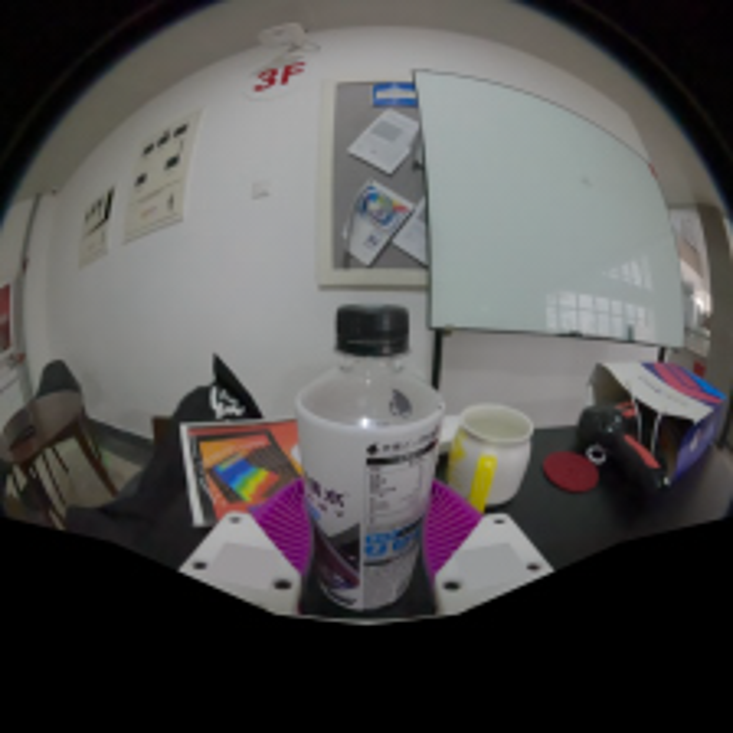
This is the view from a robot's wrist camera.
The point at [322, 417] and the point at [168, 204]: which is further from the camera? -> The point at [168, 204].
So which is further, the point at [171, 446] or the point at [374, 364]? -> The point at [171, 446].
Say whether the point at [142, 397] is located less than 100 centimeters from the camera that shot this. -> No.
What's the z-distance of the point at [574, 391] from the camera? -> 108.0 centimeters.
Quick one: depth of the point at [178, 273]? -> 111.8 centimeters.
